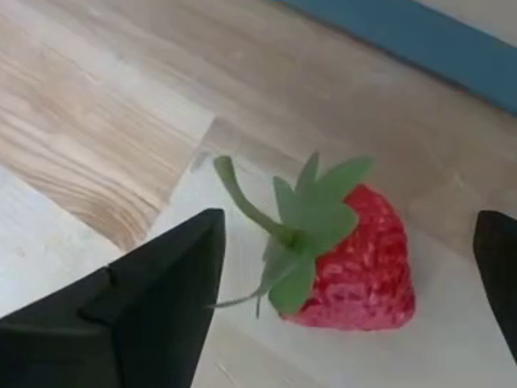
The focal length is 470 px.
Prompt: What lateral offset do the fingertips have to make up to be aligned with the strawberry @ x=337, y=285?
Response: Maybe 0.4 cm to the left.

Prompt: The gripper tips — how far from the green leafy cap?
Response: 0.8 cm in a straight line.

Prompt: I'm the arm. In my wrist camera, how far is the strawberry above or below where I'm pointing?
Response: Looks like 0.9 cm down.

